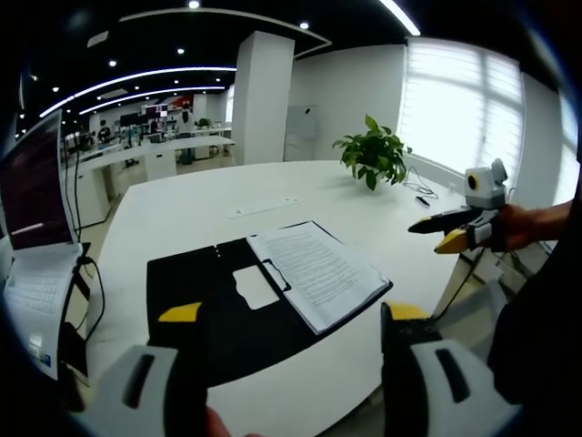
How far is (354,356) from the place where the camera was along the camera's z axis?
237mm

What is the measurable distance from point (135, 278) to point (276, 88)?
10.176ft

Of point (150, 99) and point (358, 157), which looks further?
point (150, 99)

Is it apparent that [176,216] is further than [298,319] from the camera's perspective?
Yes

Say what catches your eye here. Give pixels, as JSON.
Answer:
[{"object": "folder", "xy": [205, 305]}]

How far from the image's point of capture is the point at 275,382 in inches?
7.68

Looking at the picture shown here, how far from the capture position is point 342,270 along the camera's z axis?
40.4 centimetres

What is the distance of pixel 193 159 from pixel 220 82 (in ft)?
12.747

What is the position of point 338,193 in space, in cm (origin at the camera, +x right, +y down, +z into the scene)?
(20.9, -11.5, 86.2)

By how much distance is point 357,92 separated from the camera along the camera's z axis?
2364 mm

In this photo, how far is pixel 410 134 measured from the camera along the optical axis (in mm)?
1973

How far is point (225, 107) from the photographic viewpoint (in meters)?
6.362

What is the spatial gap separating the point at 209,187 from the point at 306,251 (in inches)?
22.86

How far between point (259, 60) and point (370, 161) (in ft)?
8.447

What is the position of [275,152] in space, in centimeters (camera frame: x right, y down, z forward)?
(-31.1, -112.4, 313.0)

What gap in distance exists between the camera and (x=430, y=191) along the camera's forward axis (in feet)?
3.790

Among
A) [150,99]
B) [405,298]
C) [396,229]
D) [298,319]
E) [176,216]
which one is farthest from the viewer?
[150,99]

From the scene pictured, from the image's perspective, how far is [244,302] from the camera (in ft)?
1.047
